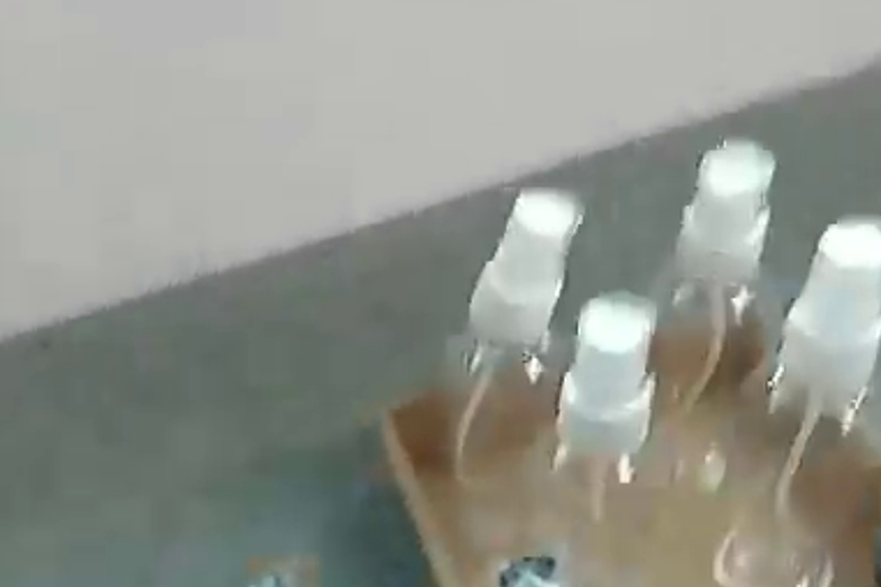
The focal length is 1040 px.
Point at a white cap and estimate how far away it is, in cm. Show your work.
Pixel: (516, 290)
Edges: (499, 342), (552, 191)
Size in pixels = √((552 − 499)² + (342 − 191)²) = 160 px
True size ≈ 4.4 cm
Distance = focal length × true size / size in pixels = 1040 × 4.4 / 160 = 28.6 cm
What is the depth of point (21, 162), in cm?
45.4
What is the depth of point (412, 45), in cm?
47.1
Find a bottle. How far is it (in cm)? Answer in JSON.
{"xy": [773, 560], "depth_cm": 35.9}
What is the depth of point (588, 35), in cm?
49.5
